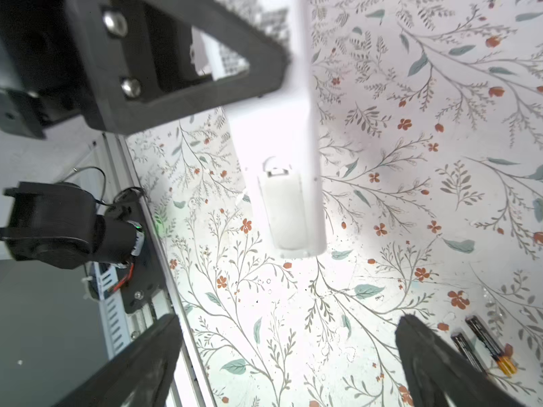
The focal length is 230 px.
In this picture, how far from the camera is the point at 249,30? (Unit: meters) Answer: About 0.088 meters.
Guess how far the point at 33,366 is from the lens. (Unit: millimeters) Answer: About 409 millimeters.
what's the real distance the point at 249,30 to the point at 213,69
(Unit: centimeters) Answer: About 2.6 centimeters.
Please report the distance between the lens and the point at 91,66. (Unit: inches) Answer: About 3.6 inches.
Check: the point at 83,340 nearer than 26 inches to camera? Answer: Yes.
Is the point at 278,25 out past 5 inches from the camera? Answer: No.
